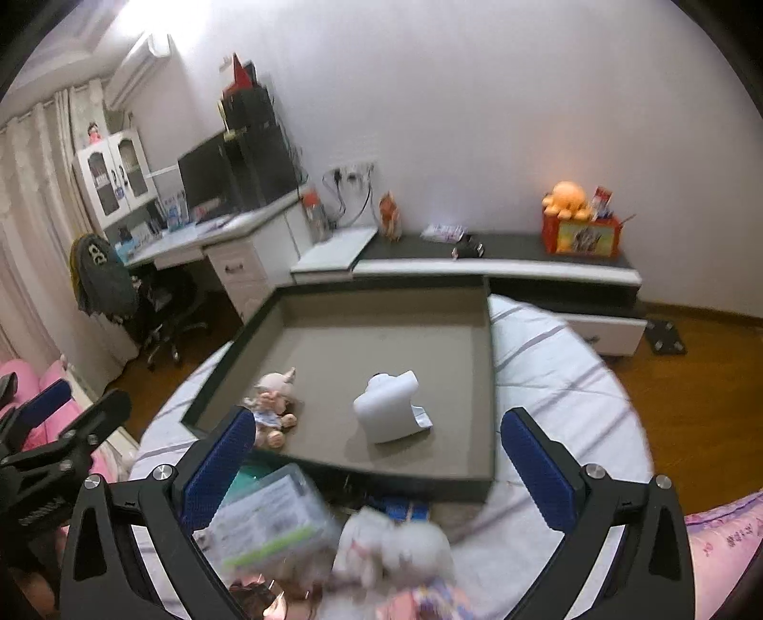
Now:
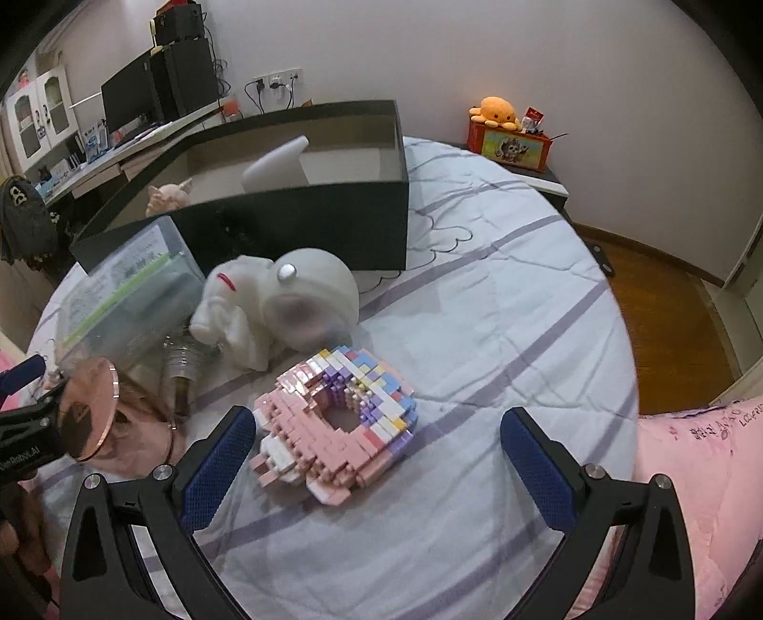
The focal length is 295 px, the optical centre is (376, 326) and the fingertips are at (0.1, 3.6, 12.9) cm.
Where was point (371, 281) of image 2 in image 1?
[458, 515]
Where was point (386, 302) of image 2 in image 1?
[469, 538]
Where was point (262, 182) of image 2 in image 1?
[374, 425]
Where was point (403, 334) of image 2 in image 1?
[477, 563]
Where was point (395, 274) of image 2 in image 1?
[477, 508]
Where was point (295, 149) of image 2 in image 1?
[405, 390]
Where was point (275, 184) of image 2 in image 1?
[385, 426]
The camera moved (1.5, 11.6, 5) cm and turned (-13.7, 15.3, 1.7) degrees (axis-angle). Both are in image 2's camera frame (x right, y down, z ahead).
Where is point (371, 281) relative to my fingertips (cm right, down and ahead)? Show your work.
Match in image 1: (458, 515)
Lens distortion: too large to triangulate
Depth ≈ 16.3 cm
Right of the camera = (x - centre x) · depth / focal length = (371 - 376) · 16.3 / 295 = -0.3 cm
Down from the camera = (y - centre y) · depth / focal length = (281 - 326) · 16.3 / 295 = -2.5 cm
From the fingertips = (right, down, depth) - fingertips = (-0.3, -2.5, 16.3) - (0.1, 3.6, 12.9) = (-0.4, -6.1, 3.4) cm
Between the fingers? no
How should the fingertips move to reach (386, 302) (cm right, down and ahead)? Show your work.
Match in image 1: (469, 538)
Lens distortion: too large to triangulate
Depth ≈ 15.3 cm
Right of the camera = (x - centre x) · depth / focal length = (386 - 376) · 15.3 / 295 = 0.5 cm
Down from the camera = (y - centre y) · depth / focal length = (302 - 326) · 15.3 / 295 = -1.2 cm
From the fingertips = (right, down, depth) - fingertips = (0.5, -1.2, 15.3) - (0.1, 3.6, 12.9) = (0.4, -4.8, 2.4) cm
Between the fingers? no
